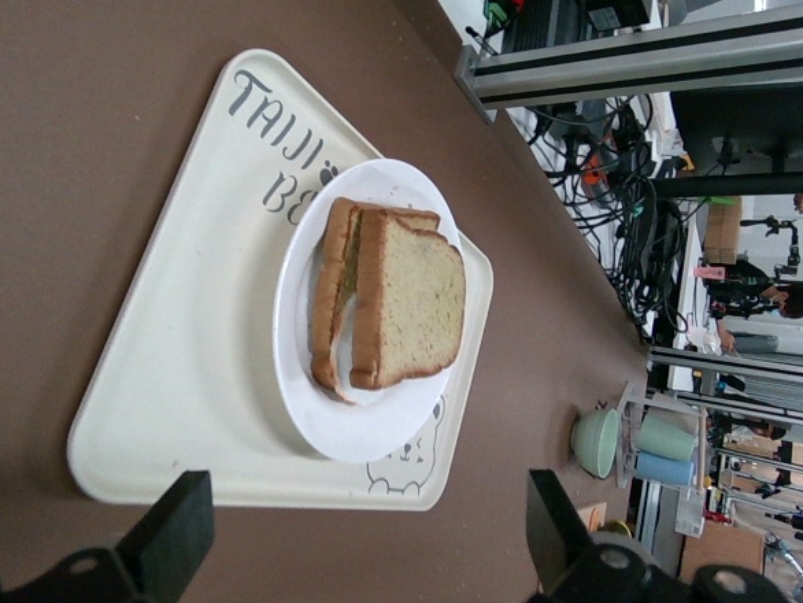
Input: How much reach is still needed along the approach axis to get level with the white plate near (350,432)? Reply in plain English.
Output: The white plate near (350,432) lies ahead of the gripper tips, along the gripper axis, by 0.236m.
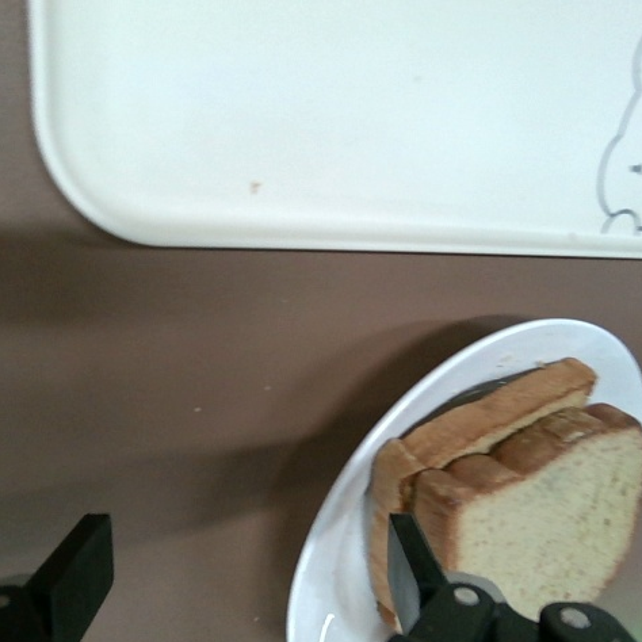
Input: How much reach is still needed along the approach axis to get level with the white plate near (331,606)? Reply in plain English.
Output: The white plate near (331,606) lies ahead of the gripper tips, along the gripper axis, by 0.072m.
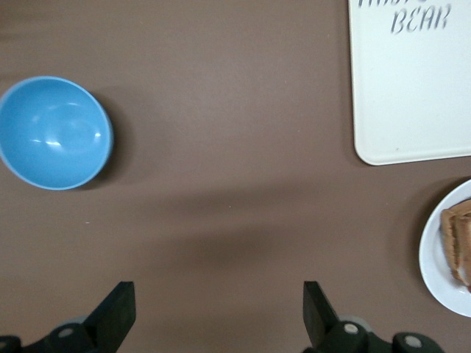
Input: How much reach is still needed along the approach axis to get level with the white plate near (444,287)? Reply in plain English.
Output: The white plate near (444,287) lies ahead of the gripper tips, along the gripper axis, by 0.264m.
